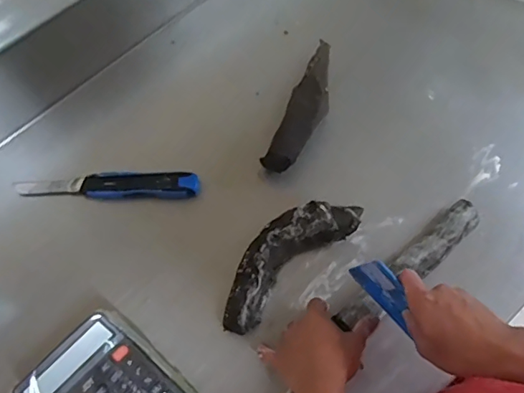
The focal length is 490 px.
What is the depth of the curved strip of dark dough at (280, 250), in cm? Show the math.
Edges: (224, 330), (353, 205)
Physical span parallel to the image plane ≈ 22.8 cm
Apparent span = √((353 - 224)² + (330 - 205)²) = 180 px
Distance = focal length · physical span / apparent span = 490 · 22.8 / 180 = 62.1 cm
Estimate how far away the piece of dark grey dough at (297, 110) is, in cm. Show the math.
Edges: (329, 45), (266, 170)
Physical span parallel to the image plane ≈ 19.3 cm
Apparent span = √((329 - 266)² + (170 - 45)²) = 140 px
Distance = focal length · physical span / apparent span = 490 · 19.3 / 140 = 67.5 cm
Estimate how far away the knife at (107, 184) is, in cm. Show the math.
Edges: (14, 188), (199, 184)
Physical span parallel to the image plane ≈ 24.8 cm
Apparent span = √((199 - 14)² + (188 - 184)²) = 185 px
Distance = focal length · physical span / apparent span = 490 · 24.8 / 185 = 65.7 cm
